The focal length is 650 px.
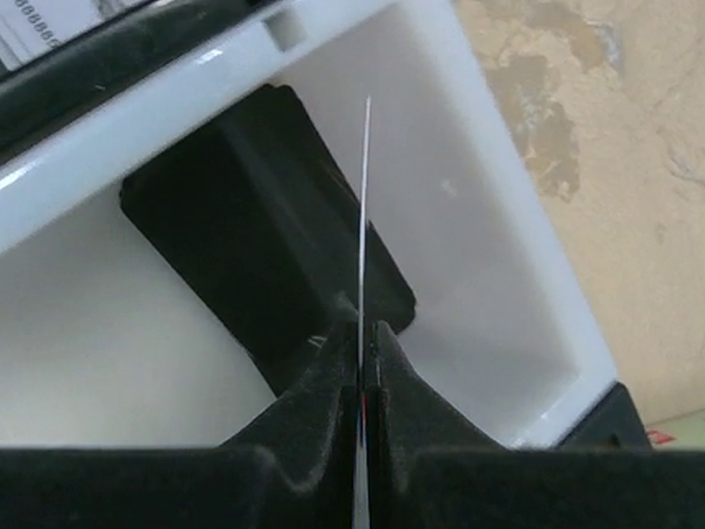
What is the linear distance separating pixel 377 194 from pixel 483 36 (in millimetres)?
86

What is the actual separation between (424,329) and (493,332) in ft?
0.120

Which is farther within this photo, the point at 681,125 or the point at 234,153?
the point at 681,125

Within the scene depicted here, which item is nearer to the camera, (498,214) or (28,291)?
(498,214)

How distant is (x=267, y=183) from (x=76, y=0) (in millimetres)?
66

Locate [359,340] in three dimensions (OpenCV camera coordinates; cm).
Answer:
(0.1, 1.5, 12.9)

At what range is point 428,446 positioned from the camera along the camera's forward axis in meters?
0.078

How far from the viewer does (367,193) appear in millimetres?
187

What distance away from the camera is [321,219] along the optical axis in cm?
19.5

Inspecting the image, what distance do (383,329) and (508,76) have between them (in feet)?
0.452

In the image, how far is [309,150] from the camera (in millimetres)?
188

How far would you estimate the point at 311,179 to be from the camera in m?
0.190

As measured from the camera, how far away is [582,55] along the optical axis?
249mm

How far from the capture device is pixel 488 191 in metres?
0.139

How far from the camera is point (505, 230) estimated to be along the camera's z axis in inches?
5.65

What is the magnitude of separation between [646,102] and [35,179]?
0.810ft

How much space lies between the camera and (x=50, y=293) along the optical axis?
6.73 inches

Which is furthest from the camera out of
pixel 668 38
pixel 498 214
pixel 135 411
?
pixel 668 38

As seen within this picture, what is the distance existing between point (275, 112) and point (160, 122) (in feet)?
0.274

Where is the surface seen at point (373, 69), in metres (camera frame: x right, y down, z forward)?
(0.005, -0.042, 0.138)

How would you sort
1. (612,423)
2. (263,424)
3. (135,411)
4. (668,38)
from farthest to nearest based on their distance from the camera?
(668,38)
(135,411)
(612,423)
(263,424)

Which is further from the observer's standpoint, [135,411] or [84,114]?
[135,411]

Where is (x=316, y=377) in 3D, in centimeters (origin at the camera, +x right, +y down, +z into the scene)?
(-0.6, 1.8, 10.6)
